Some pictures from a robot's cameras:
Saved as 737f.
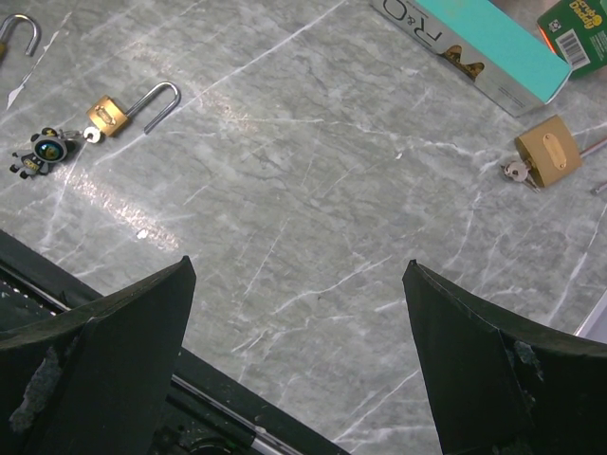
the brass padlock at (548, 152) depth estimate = 14.2 inches
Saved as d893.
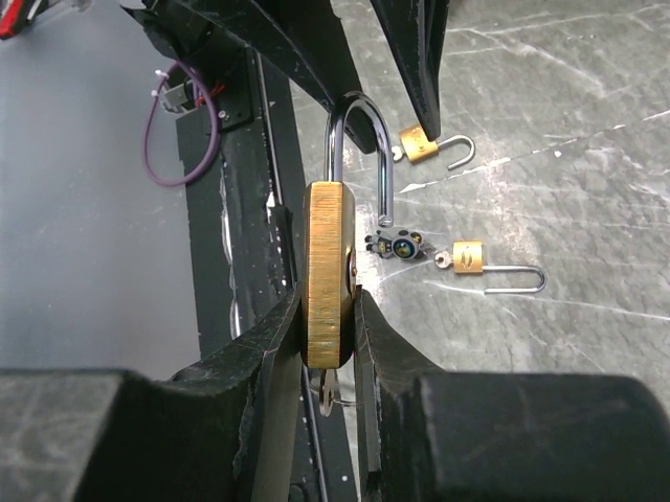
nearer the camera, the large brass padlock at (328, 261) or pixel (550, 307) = The large brass padlock at (328, 261)
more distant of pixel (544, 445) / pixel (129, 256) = Pixel (129, 256)
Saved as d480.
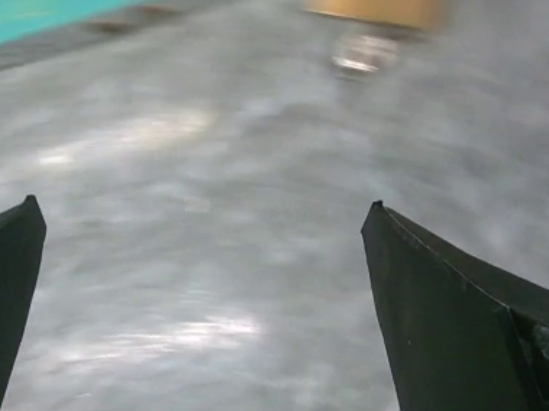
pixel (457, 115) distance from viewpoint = 11.2 inches
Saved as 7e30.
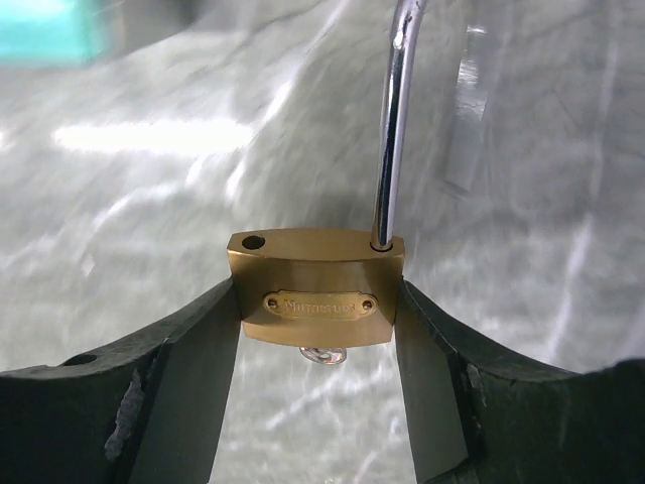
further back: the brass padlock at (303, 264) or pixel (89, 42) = The brass padlock at (303, 264)
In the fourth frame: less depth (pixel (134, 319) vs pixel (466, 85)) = Pixel (466, 85)
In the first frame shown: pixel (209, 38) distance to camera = 14.1 inches
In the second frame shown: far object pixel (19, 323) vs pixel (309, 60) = Pixel (19, 323)
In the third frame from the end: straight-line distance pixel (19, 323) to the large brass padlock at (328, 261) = 25.6 inches
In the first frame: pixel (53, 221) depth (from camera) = 14.2 inches
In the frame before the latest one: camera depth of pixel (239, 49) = 11.6 inches
